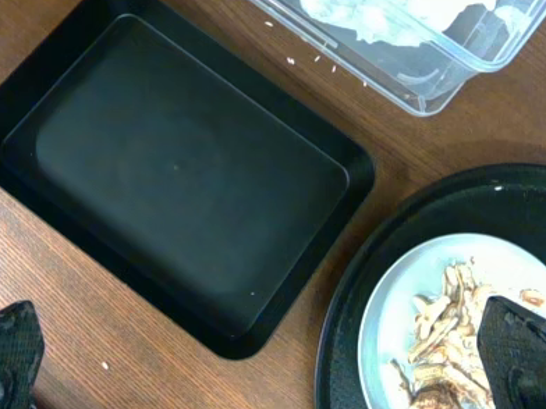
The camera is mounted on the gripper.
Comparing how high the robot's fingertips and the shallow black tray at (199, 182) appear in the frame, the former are lower.
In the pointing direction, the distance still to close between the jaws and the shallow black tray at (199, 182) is 26 centimetres.
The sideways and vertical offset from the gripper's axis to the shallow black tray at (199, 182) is 5 centimetres to the left and 11 centimetres down.
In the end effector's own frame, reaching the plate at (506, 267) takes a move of 20 centimetres to the right, 17 centimetres down and 23 centimetres forward.
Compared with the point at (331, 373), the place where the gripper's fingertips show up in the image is higher.
